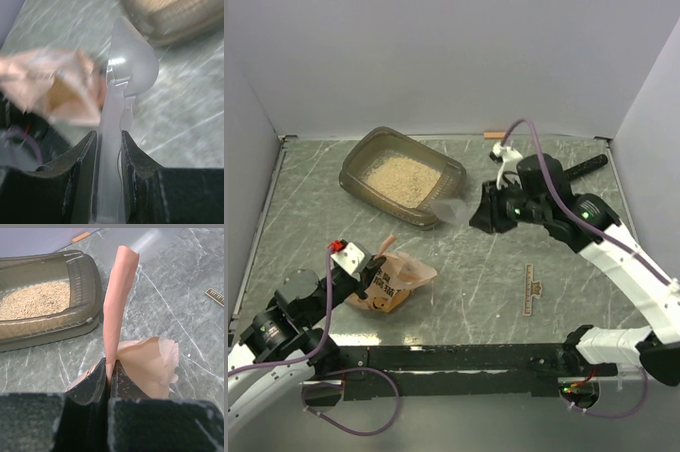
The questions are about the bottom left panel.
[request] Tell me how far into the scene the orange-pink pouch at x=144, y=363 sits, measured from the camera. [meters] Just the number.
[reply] 0.161
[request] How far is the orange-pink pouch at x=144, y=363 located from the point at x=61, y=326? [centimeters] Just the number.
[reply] 26.1
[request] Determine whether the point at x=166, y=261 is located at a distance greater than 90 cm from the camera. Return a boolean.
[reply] false
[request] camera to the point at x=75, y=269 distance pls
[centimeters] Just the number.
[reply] 46.8
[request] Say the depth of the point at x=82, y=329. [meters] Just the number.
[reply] 0.412
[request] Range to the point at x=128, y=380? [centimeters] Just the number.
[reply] 9.8
